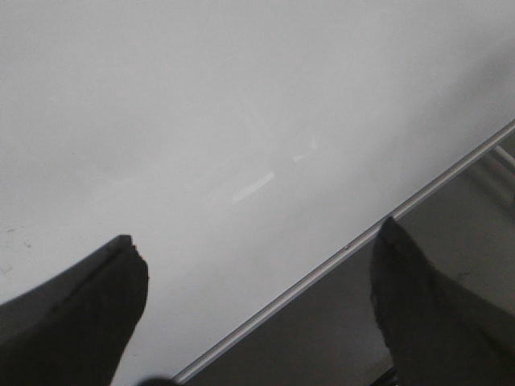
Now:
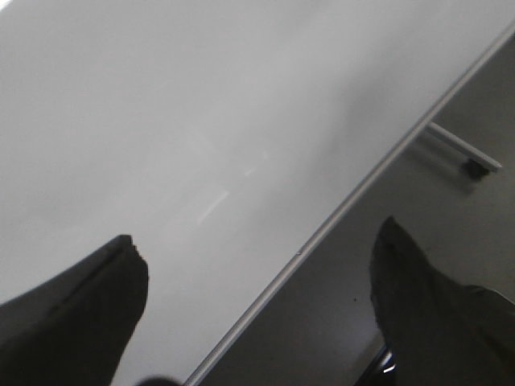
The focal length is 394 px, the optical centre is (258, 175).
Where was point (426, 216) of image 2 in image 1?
[471, 240]
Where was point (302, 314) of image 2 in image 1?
[324, 310]
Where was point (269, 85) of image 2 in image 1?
[355, 75]
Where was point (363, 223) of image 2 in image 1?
hidden
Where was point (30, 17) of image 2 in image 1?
out of view
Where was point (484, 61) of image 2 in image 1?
out of view
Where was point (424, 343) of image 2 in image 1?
on the gripper
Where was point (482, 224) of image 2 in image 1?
out of view
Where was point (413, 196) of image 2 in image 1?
[461, 217]
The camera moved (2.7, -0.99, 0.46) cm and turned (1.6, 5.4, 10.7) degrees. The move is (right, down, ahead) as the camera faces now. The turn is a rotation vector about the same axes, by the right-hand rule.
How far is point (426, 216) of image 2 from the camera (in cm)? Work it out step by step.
Match in image 1: (471, 240)
Lens distortion: small
Corrected for the turn = (471, 240) rotated by (-1.6, -5.4, -10.7) degrees = (435, 212)
Shift in x = 435 - 426 = 9 px, too small to triangulate
Depth ~ 119.5 cm
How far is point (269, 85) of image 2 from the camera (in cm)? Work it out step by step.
Match in image 1: (355, 75)
Lens distortion: small
Corrected for the turn = (355, 75) rotated by (-1.6, -5.4, -10.7) degrees = (297, 76)
Shift in x = 297 - 269 = 28 px
Pixels from centre = 297 - 258 = 39 px
Depth = (focal length * move right - pixels from centre * move ahead) / shift = (394 * 2.7 - 39 * 0.46) / 28 = (1063.8 - 17.94) / 28 = 1045.86 / 28 = 37.4 cm
